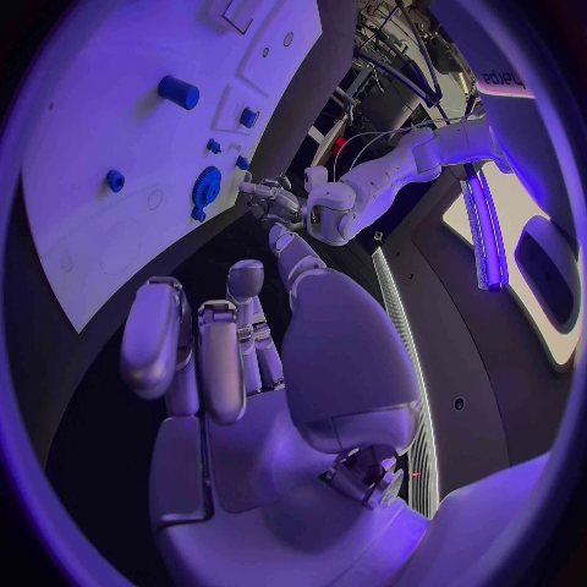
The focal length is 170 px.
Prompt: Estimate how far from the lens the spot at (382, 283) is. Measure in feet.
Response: 7.3 ft

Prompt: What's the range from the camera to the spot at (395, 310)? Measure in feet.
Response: 5.9 ft

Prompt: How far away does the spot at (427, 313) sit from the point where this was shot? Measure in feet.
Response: 4.6 ft

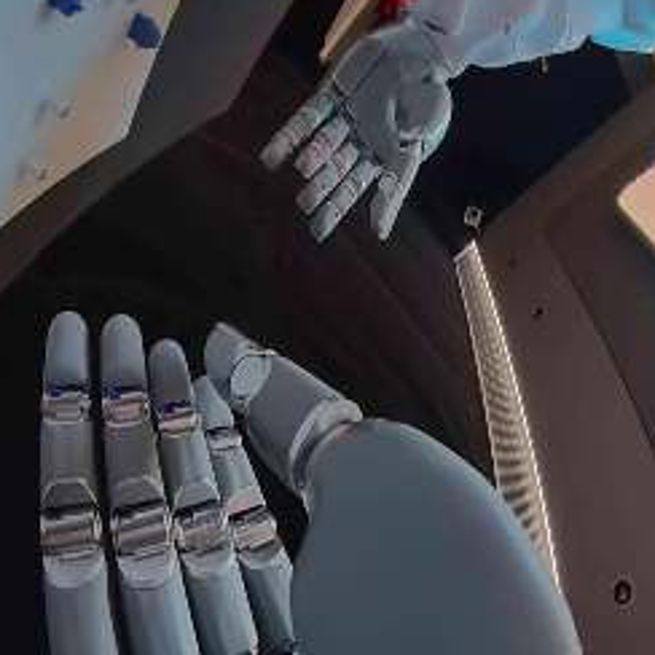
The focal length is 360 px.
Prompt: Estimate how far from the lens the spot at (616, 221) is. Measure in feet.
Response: 6.2 ft

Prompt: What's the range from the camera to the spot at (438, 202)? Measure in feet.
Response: 9.9 ft

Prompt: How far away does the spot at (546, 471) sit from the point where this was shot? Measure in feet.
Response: 4.9 ft

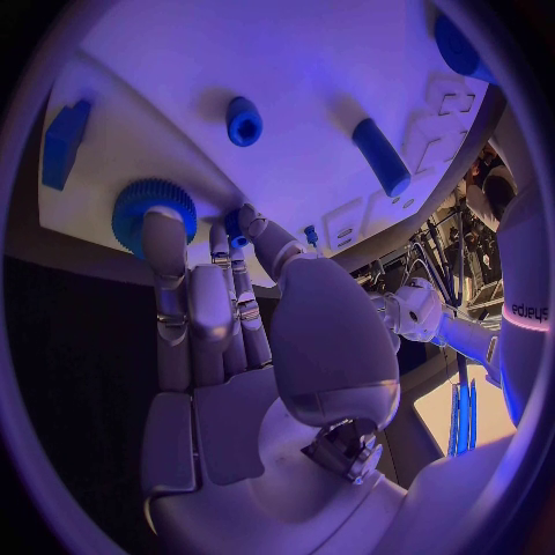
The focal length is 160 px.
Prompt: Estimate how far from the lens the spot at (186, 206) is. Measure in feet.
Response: 0.3 ft

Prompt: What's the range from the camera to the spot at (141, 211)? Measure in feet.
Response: 0.2 ft

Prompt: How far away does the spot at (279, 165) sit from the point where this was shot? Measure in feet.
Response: 0.3 ft

